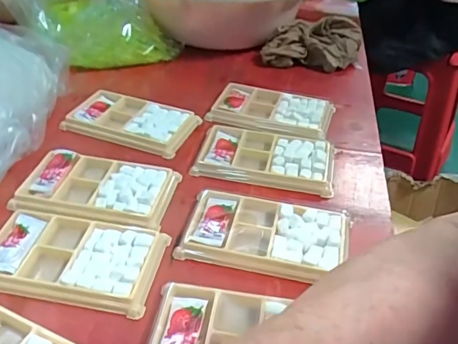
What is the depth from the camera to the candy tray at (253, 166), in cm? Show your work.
Edges: (200, 149), (333, 172)
Actual size parallel to the image plane ≈ 13.7 cm
Size in pixels = √((333 − 200)² + (172 − 149)²) = 135 px
Focal length ≈ 460 px
Distance = focal length × actual size / size in pixels = 460 × 13.7 / 135 = 46.7 cm
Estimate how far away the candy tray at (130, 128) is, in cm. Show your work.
Edges: (60, 128), (201, 119)
Actual size parallel to the image plane ≈ 15.7 cm
Size in pixels = √((201 − 60)² + (128 − 119)²) = 141 px
Distance = focal length × actual size / size in pixels = 460 × 15.7 / 141 = 51.2 cm
